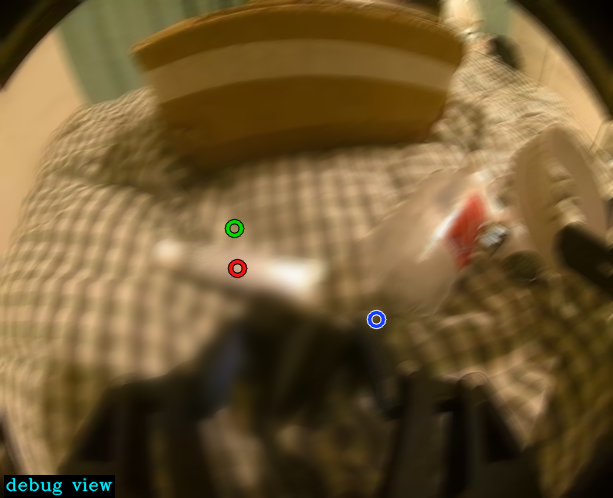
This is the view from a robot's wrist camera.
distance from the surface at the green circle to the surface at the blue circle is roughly 13.0 cm
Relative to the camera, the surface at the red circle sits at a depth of 14.4 cm.
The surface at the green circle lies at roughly 18.8 cm from the camera.
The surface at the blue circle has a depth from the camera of 12.8 cm.
